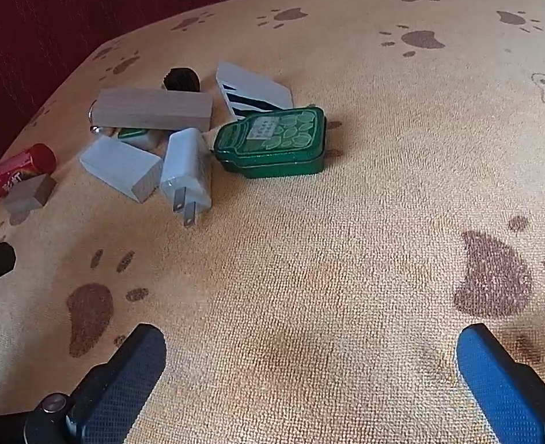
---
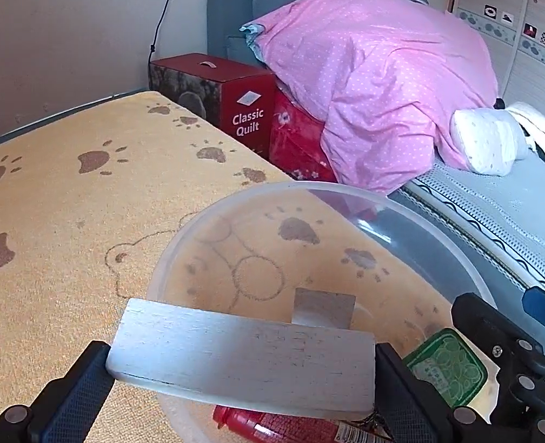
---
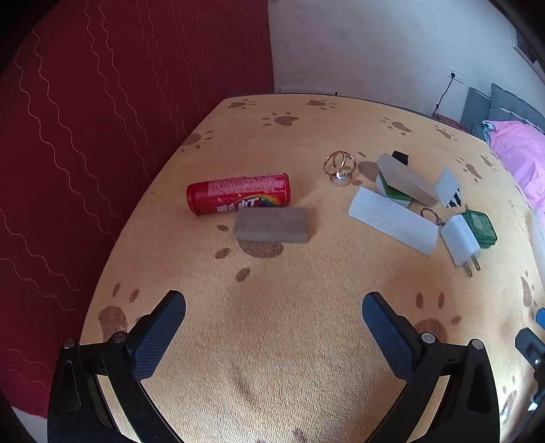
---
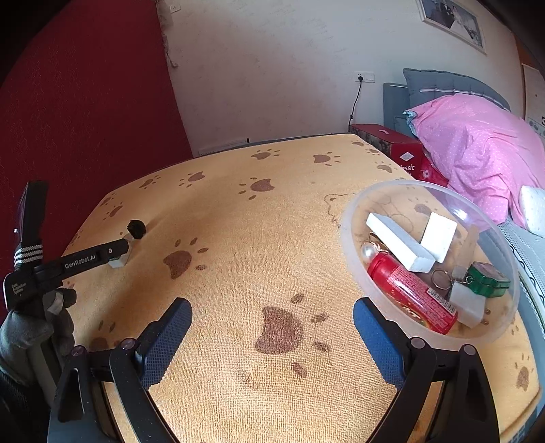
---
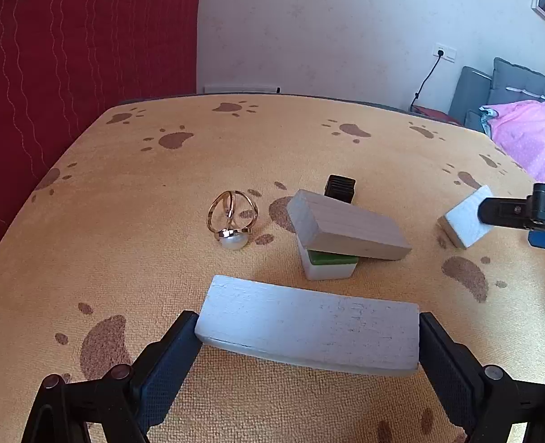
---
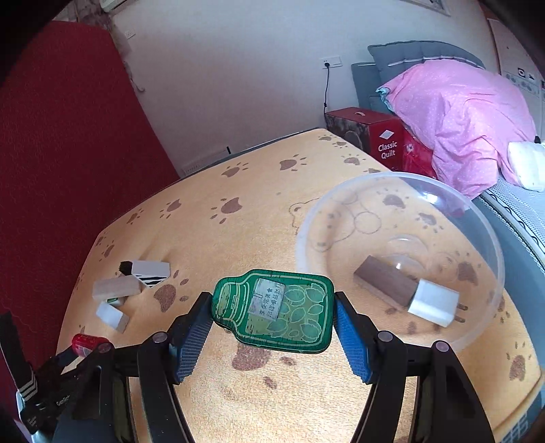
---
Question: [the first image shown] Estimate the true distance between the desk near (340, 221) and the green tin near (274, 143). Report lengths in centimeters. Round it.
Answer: I get 6 centimetres.

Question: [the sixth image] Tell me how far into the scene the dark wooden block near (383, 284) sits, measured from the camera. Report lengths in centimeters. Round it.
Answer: I'd say 17 centimetres.

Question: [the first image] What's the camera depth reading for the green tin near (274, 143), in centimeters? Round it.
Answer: It's 19 centimetres away.

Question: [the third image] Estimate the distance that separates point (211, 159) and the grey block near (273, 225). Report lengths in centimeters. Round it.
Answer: Looks like 15 centimetres.

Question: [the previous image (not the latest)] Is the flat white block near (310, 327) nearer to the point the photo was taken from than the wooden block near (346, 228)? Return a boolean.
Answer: true

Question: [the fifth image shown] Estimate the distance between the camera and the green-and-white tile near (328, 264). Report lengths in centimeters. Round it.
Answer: Looks like 15 centimetres.

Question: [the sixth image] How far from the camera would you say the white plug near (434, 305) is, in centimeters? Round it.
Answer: Somewhere near 13 centimetres.

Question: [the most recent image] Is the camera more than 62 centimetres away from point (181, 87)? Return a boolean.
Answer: true

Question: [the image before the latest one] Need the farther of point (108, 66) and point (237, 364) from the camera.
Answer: That's point (108, 66).

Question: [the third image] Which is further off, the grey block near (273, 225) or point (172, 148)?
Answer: Point (172, 148) sits farther back.

